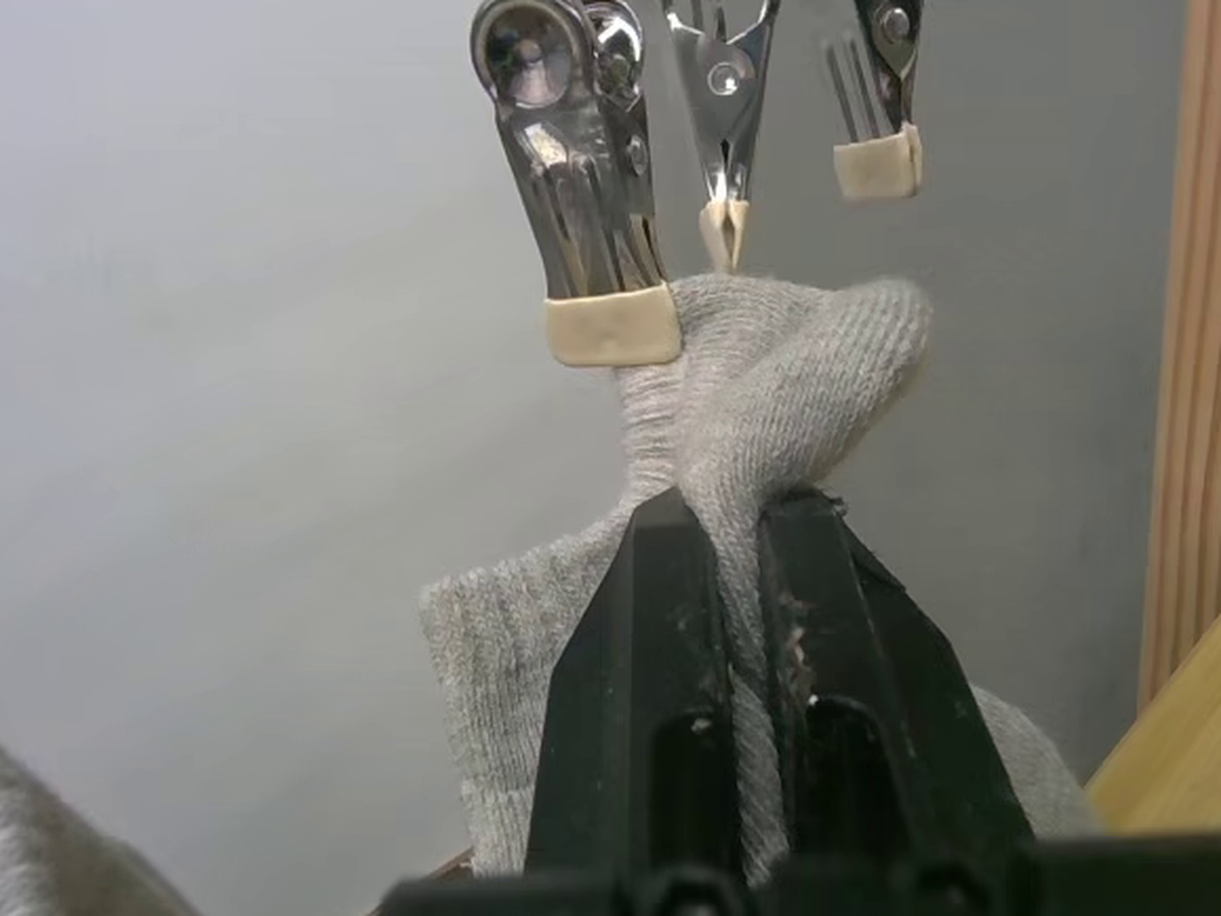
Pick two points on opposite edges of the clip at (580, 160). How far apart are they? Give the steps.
True size ≈ 1.9 cm
Edges: (512, 170), (650, 151)
Apparent size = √((650 - 512)² + (170 - 151)²) = 139 px
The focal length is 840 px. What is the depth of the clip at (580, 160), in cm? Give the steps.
Distance from the camera = focal length × true size / apparent size = 840 × 1.9 / 139 = 11.5 cm
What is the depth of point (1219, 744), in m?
0.26
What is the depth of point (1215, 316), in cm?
31.4
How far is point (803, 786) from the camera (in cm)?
6.5
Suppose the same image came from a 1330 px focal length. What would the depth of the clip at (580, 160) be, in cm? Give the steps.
Distance from the camera = focal length × true size / apparent size = 1330 × 1.9 / 139 = 18.2 cm
